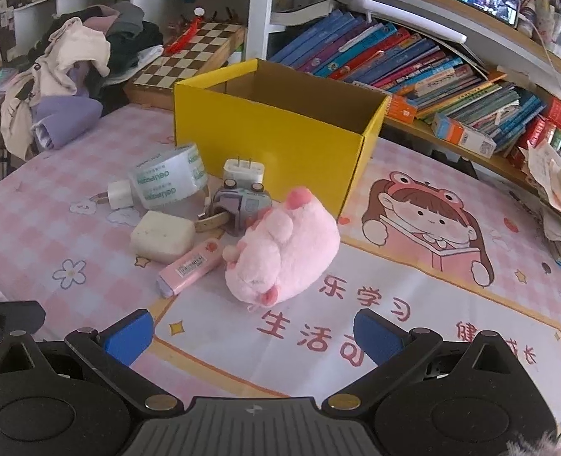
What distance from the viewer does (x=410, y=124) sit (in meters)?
0.599

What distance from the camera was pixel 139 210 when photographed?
0.342 meters

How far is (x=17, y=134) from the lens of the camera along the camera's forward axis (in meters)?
0.506

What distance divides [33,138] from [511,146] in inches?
43.43

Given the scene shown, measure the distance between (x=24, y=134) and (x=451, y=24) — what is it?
1055 millimetres

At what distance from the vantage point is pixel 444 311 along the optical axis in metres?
0.300

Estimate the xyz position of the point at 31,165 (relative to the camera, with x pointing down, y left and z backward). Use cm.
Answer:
(-10.8, 40.3, -38.2)

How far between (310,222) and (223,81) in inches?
12.00

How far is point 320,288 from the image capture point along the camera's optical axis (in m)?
0.301

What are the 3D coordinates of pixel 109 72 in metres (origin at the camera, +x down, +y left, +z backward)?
(-0.328, 0.344, -0.515)

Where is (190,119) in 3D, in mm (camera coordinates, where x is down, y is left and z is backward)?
(-138, 112, -368)

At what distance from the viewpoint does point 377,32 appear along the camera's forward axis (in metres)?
0.554

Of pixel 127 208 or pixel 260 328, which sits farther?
pixel 127 208

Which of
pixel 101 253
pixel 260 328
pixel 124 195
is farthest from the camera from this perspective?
pixel 124 195

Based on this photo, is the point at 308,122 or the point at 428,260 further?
the point at 428,260

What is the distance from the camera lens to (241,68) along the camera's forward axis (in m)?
0.462

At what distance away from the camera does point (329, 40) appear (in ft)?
1.979

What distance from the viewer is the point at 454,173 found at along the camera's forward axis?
56.1 cm

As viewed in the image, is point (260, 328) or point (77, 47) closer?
point (260, 328)

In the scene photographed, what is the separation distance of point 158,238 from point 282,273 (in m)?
0.124

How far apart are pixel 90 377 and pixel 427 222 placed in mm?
440

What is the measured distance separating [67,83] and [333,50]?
22.24 inches

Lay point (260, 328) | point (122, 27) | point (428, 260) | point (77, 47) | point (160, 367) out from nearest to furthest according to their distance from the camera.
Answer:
1. point (160, 367)
2. point (260, 328)
3. point (428, 260)
4. point (77, 47)
5. point (122, 27)
